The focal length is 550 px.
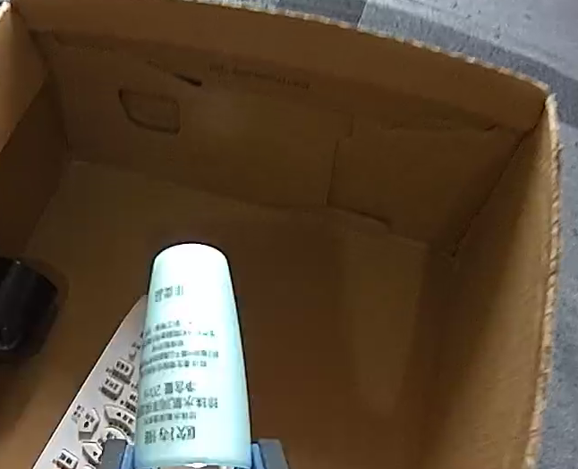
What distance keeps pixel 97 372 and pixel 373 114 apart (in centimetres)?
15.0

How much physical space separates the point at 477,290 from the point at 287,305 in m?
0.086

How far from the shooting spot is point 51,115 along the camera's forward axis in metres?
0.248

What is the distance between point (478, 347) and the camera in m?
0.193

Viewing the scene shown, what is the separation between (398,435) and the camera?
0.738 feet

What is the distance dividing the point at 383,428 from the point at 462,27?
288mm

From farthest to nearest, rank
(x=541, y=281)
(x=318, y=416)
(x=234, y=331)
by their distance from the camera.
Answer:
(x=318, y=416) → (x=541, y=281) → (x=234, y=331)

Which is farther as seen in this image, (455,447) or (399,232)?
(399,232)

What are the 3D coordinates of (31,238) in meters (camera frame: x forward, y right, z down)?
(0.260, -0.130, -0.001)

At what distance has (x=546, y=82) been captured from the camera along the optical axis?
0.352 metres

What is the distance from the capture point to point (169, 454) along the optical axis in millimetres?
102

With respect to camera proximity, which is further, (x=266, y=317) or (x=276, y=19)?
(x=266, y=317)

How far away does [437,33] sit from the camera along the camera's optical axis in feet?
1.187

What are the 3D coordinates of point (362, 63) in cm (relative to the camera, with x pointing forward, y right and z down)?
(19.2, 2.8, -6.2)

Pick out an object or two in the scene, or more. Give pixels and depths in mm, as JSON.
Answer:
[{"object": "open cardboard box", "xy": [535, 321], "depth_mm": 146}, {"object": "pale teal bottle", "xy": [191, 374], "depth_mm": 111}]

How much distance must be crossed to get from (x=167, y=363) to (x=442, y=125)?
143 millimetres

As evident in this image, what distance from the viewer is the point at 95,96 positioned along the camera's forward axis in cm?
24.1

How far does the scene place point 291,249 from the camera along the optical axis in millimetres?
265
